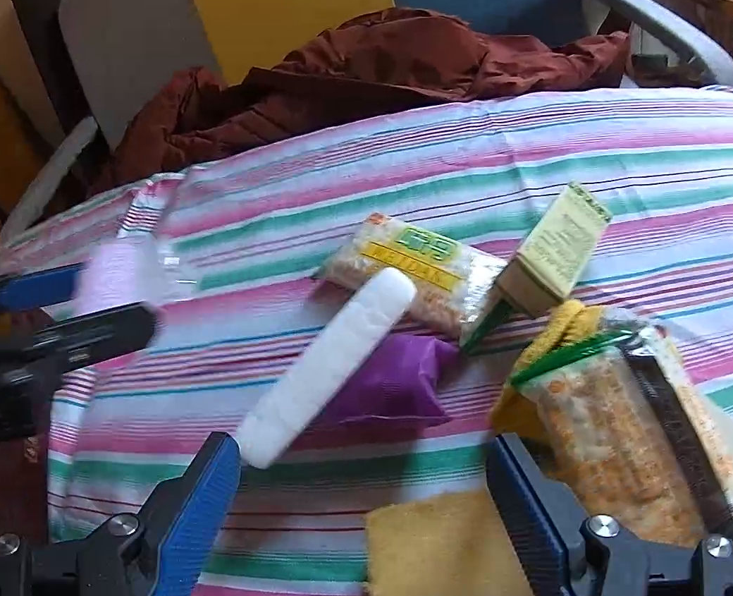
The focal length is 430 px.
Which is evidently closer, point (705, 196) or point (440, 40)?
point (705, 196)

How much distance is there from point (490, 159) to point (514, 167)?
0.019 metres

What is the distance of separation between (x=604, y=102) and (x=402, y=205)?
0.692ft

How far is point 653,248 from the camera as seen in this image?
0.213m

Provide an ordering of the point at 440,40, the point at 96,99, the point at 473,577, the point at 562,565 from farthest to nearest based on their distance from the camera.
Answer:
1. the point at 96,99
2. the point at 440,40
3. the point at 473,577
4. the point at 562,565

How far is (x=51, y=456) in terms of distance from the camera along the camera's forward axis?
234mm

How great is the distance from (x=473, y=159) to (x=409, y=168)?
0.155ft

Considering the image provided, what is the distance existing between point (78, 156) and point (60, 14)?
0.385m

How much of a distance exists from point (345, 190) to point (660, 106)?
0.287 meters

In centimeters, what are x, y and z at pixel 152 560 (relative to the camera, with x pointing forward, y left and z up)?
(6.0, 3.8, -4.6)

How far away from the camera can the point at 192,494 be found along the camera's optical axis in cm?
8.0

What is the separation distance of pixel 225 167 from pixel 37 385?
1.040 feet

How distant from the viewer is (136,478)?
207 millimetres

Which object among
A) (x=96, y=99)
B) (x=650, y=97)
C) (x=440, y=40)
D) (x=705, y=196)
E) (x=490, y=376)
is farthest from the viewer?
(x=96, y=99)

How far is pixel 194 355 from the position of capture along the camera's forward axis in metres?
0.252

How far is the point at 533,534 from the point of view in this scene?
0.242 ft

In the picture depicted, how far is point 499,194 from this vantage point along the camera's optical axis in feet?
0.877

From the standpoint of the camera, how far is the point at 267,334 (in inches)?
9.74

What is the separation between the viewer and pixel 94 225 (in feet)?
1.350

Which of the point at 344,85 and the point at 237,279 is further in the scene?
the point at 344,85

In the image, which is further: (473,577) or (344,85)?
(344,85)

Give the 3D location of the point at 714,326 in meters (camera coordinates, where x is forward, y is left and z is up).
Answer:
(0.175, -0.184, -0.012)

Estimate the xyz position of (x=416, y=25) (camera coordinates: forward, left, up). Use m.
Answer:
(0.411, -0.055, 0.302)
